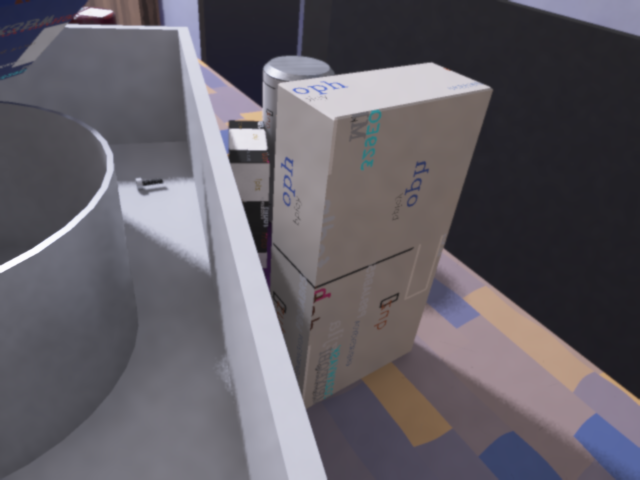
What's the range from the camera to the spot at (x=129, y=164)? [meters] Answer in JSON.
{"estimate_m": 0.474}
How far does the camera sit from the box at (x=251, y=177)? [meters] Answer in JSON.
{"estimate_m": 0.318}
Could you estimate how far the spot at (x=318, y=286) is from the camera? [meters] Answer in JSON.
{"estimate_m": 0.214}
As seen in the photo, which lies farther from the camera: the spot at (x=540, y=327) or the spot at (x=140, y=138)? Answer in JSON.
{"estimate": "spot at (x=140, y=138)"}
